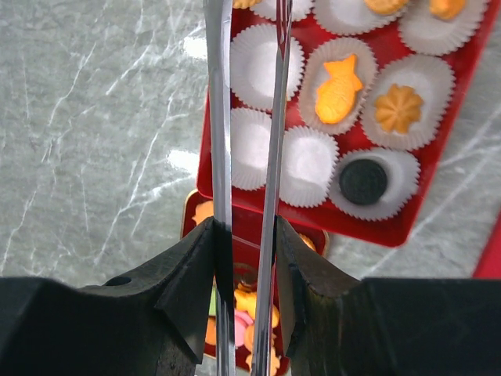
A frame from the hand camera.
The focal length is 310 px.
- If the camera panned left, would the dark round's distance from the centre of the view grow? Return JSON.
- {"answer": "yes"}
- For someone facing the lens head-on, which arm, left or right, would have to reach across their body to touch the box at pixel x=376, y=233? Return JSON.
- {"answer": "right"}
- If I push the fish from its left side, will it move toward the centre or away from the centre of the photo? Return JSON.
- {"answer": "away from the centre"}
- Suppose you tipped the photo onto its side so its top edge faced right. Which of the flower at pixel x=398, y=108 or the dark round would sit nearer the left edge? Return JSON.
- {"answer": "the dark round"}
